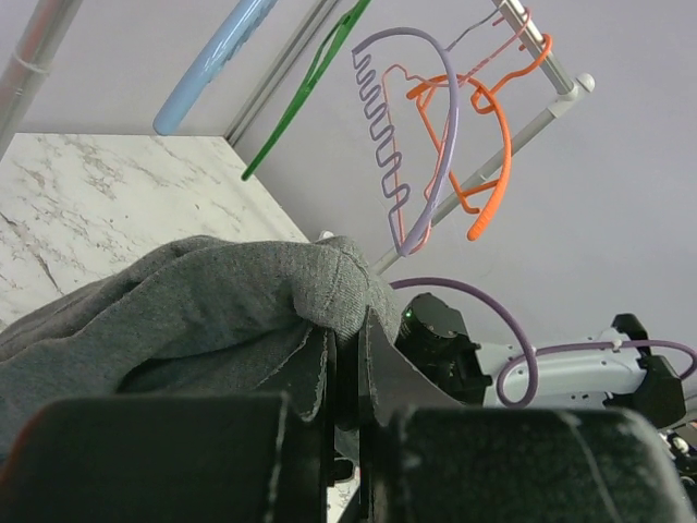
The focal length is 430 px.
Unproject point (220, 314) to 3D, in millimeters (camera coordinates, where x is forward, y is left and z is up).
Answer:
(131, 41, -16)

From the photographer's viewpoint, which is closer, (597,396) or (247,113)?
(597,396)

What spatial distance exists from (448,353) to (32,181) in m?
0.584

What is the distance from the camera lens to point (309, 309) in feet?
0.391

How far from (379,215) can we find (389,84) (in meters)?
0.265

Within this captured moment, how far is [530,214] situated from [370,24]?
0.481m

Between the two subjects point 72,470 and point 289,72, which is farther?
point 289,72

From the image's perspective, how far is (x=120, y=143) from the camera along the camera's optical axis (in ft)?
2.406

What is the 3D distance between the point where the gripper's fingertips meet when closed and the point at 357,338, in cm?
3.7

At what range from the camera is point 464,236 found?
2.809ft

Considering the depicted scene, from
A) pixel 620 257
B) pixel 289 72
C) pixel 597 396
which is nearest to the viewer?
pixel 597 396

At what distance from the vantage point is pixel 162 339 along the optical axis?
0.132 meters

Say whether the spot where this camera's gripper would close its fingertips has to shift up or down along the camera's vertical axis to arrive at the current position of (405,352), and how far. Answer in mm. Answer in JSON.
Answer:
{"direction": "down", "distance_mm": 70}

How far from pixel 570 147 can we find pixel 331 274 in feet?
2.469

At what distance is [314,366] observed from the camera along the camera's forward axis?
0.303ft

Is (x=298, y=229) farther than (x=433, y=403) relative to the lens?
Yes

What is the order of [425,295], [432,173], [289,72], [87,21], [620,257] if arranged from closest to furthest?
[425,295]
[87,21]
[620,257]
[432,173]
[289,72]

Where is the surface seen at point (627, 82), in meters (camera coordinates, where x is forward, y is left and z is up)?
(0.680, -0.440, 0.292)

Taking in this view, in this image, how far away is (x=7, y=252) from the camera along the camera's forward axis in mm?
490

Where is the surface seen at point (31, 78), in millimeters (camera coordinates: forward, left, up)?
(339, 260, 148)

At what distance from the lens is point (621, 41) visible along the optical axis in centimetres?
67.1

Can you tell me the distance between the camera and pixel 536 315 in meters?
0.836

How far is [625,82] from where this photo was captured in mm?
681

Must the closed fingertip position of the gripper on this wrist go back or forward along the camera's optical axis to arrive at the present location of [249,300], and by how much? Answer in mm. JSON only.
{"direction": "back", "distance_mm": 23}

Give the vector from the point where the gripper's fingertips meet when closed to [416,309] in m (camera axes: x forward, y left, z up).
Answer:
(0.267, -0.062, -0.027)

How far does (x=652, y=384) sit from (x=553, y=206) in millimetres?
395

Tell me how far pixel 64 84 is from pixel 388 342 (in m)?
0.711
